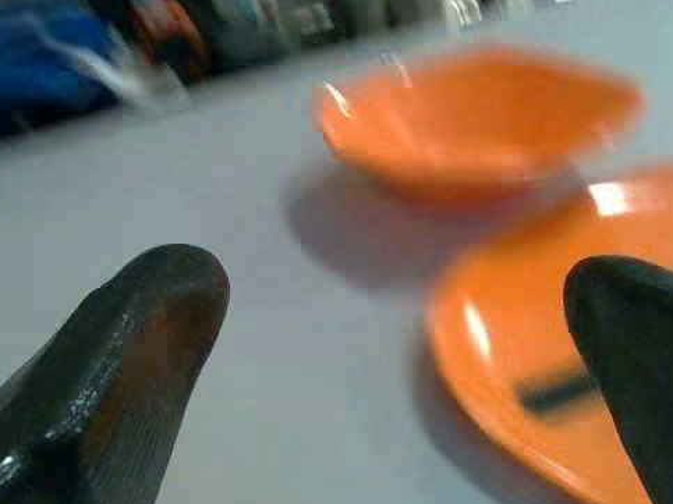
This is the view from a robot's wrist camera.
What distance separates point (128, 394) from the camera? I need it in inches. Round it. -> 3 in
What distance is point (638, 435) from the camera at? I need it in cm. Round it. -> 8 cm
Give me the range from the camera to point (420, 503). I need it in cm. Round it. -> 19 cm
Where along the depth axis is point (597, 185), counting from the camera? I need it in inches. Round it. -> 13 in
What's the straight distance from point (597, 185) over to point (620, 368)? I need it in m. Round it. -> 0.26 m
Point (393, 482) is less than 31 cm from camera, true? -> yes
